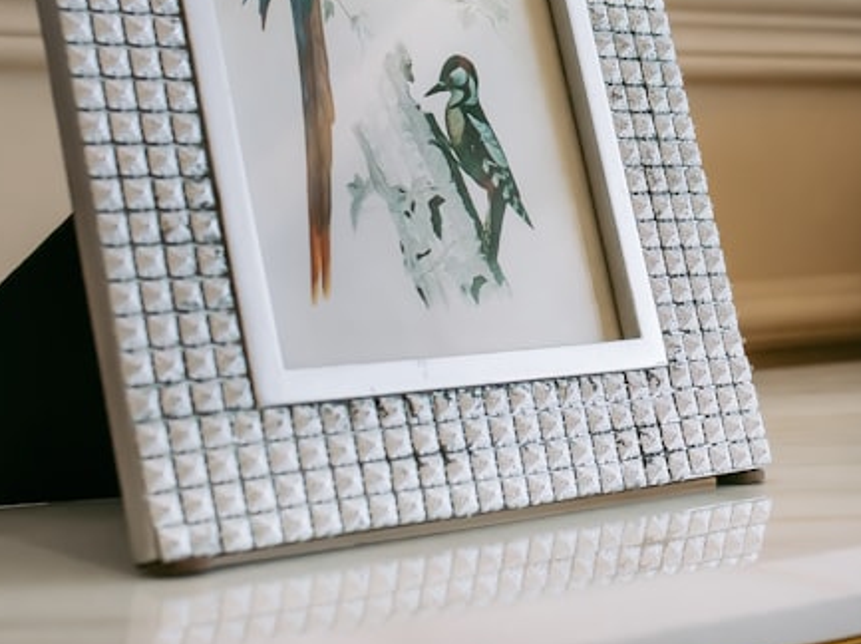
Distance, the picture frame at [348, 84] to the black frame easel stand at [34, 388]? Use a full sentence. The vector from the picture frame at [348, 84] to the black frame easel stand at [34, 388] has a length of 119 millimeters.
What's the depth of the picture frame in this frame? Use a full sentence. The camera is separated from the picture frame by 759 millimeters.
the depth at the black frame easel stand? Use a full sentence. Relative to the camera, the black frame easel stand sits at a depth of 774 millimeters.
